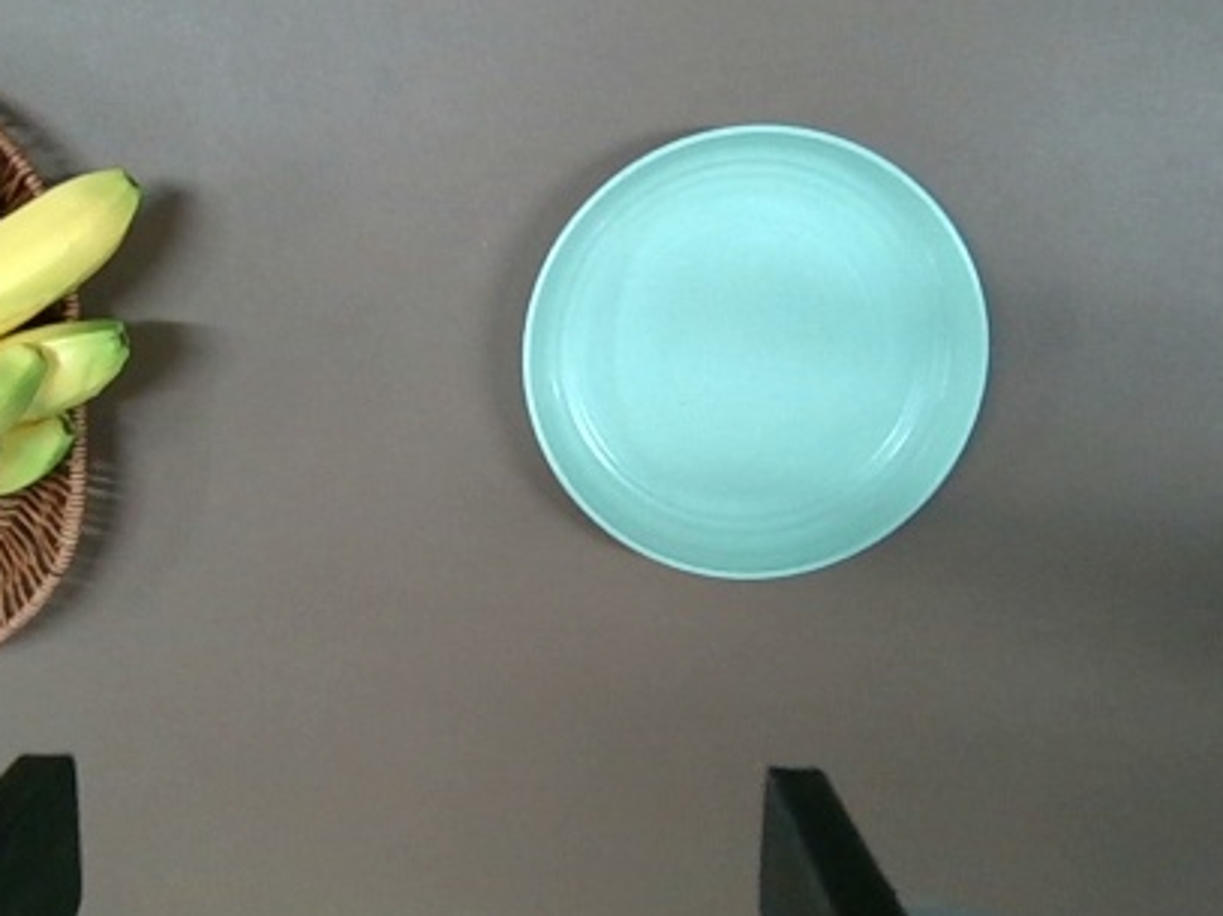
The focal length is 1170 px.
(1) I'm curious how wide the mint-green plate at pixel x=758, y=355 is.
Solution: approx. 198 millimetres
(2) Depth reading at the mint-green plate at pixel x=758, y=355?
Solution: approx. 521 millimetres
